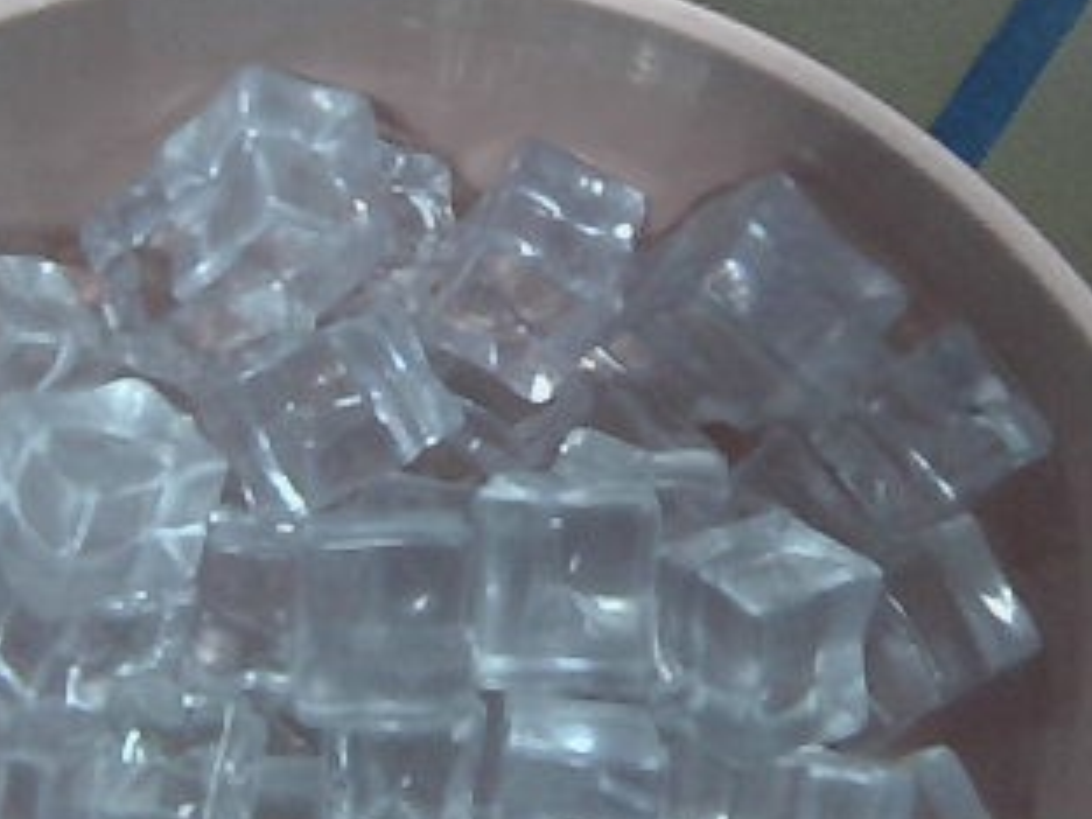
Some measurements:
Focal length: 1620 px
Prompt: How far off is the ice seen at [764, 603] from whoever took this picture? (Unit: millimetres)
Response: Roughly 196 mm.

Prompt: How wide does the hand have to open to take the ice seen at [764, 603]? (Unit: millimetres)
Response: 25 mm or so.

